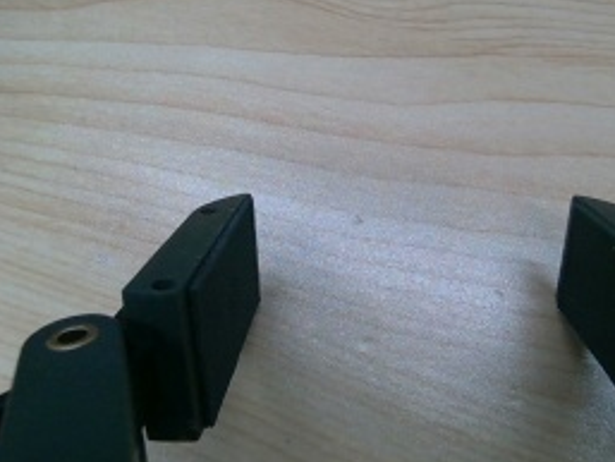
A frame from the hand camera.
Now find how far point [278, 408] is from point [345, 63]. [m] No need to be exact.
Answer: Roughly 0.09 m
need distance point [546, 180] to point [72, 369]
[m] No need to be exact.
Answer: Roughly 0.10 m
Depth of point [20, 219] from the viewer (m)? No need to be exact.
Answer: Roughly 0.12 m
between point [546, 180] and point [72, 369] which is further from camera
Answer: Point [546, 180]
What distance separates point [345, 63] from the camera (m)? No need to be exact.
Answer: Roughly 0.14 m
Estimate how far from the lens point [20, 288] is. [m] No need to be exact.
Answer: Roughly 0.12 m
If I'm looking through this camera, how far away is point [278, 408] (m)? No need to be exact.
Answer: Roughly 0.10 m
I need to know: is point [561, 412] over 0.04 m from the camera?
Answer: Yes
